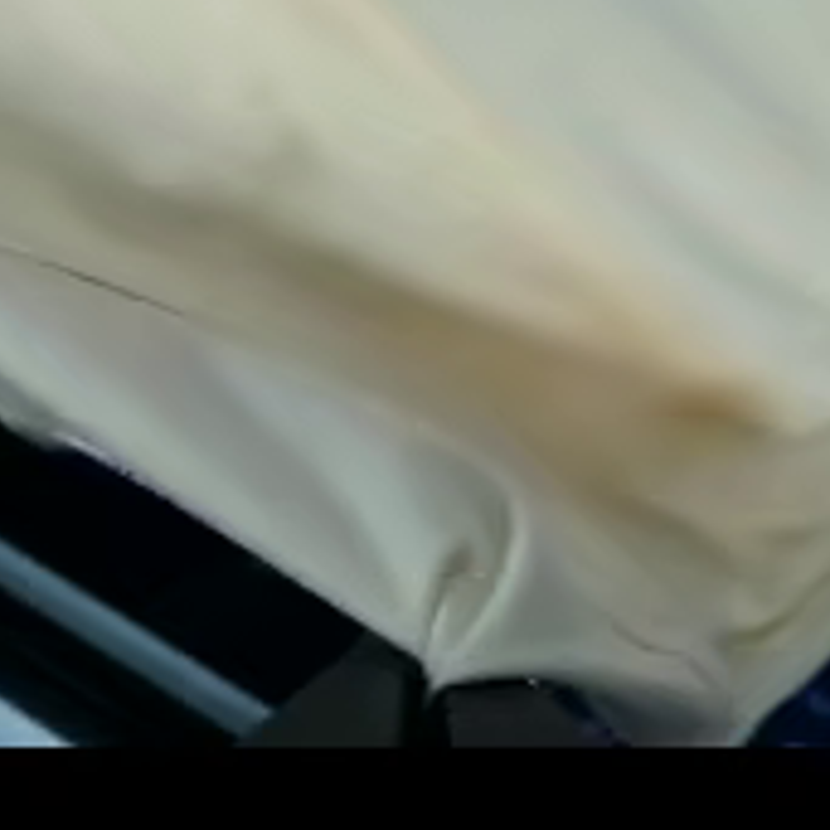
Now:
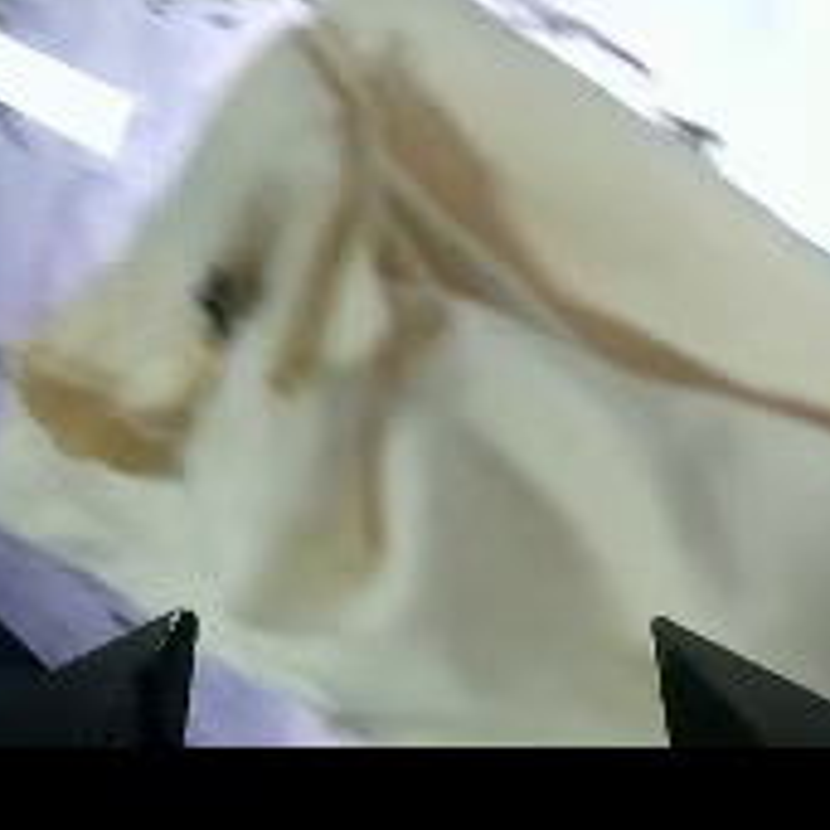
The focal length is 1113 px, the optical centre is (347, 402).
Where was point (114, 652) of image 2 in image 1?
on the gripper
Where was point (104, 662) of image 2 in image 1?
on the gripper
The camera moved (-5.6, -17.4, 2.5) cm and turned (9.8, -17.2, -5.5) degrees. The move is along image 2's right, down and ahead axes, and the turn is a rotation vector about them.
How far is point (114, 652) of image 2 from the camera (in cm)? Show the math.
Match in image 1: it moves with the camera, so can't triangulate
Depth by eye ≈ 17.1 cm
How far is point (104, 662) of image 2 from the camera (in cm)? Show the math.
Match in image 1: it moves with the camera, so can't triangulate
Depth by eye ≈ 16.6 cm
